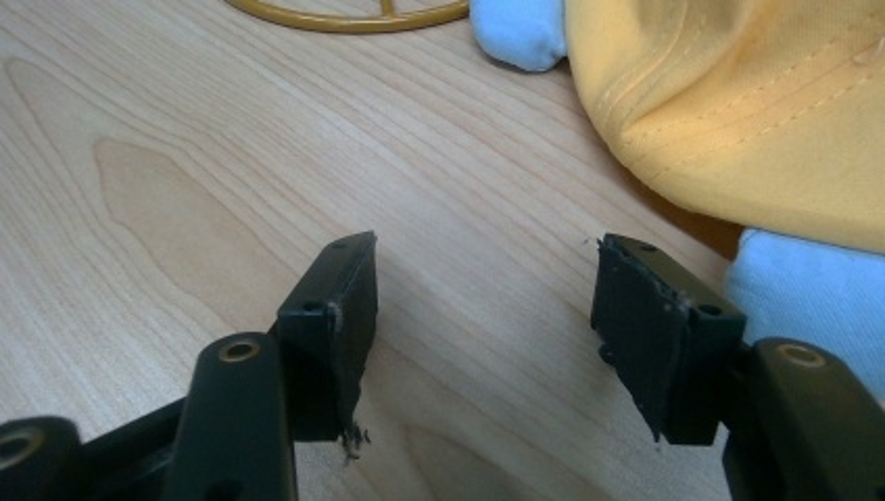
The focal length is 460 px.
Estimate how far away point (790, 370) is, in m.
0.06
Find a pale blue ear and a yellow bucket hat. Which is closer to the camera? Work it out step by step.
Pale blue ear: at (518, 26), depth ≈ 14.7 cm
Yellow bucket hat: at (733, 88), depth ≈ 11.0 cm
Compare the depths: 11.0 < 14.7
Closer to the camera: yellow bucket hat
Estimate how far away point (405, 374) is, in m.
0.10
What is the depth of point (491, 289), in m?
0.12
